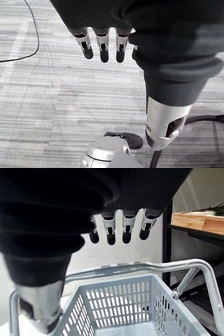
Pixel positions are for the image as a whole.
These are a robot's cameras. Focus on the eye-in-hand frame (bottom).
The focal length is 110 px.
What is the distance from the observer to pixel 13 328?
136 millimetres

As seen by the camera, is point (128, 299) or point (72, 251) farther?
point (128, 299)

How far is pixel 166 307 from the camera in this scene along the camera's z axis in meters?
0.279

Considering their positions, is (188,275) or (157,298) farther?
(157,298)

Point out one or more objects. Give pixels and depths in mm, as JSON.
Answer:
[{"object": "wooden crate", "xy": [195, 222], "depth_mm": 581}]

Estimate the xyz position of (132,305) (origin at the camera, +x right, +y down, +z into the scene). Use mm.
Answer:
(84, 180, 385)

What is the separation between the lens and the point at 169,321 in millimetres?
271

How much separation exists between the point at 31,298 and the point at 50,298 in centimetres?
1.3

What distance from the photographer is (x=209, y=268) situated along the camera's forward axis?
14.9 centimetres

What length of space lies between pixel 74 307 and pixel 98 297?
91 mm

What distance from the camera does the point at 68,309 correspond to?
0.276 meters

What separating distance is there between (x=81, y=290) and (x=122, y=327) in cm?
22.0

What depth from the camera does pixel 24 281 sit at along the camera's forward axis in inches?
2.51

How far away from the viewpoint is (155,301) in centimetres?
35.5

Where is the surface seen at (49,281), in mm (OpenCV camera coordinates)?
(-39, 16, 69)

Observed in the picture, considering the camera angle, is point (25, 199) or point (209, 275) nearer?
point (25, 199)

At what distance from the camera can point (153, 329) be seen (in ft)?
1.233

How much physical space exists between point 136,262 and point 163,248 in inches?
30.29
